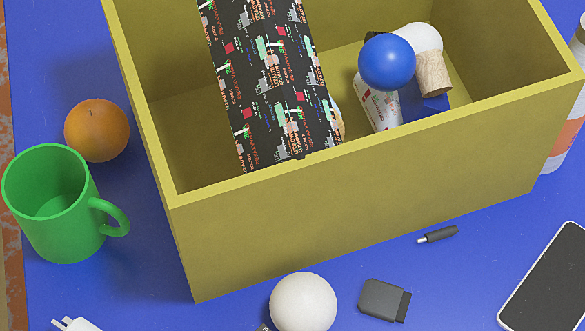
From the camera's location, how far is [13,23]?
1.10 m

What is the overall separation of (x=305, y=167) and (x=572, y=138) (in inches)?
13.26

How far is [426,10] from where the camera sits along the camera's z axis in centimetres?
107.7

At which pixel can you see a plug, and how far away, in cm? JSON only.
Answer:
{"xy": [383, 301], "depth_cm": 91.7}

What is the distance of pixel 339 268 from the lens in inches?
37.21

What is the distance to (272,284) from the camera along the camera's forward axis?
937 mm

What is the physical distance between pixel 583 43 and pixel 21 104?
2.030ft

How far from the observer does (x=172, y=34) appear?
0.95m

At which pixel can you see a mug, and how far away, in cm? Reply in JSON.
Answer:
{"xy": [51, 192], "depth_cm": 97.1}

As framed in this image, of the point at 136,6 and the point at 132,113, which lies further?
the point at 132,113

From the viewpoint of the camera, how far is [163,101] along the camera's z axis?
1042 millimetres

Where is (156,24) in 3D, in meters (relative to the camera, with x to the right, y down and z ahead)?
(-0.139, -0.144, 0.928)

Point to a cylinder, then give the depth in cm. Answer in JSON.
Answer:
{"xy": [432, 73], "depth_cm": 87.9}

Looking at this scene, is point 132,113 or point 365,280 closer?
point 365,280

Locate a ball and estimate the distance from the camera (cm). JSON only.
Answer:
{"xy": [303, 303], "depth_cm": 85.8}

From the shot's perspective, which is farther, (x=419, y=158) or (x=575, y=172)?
(x=575, y=172)

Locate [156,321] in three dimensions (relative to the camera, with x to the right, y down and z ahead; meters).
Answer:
(-0.137, 0.158, 0.918)

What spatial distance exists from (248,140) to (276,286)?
17.2cm

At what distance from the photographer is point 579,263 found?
93.8 centimetres

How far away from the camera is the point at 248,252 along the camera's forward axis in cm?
86.2

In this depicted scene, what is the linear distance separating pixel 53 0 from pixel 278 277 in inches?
18.10
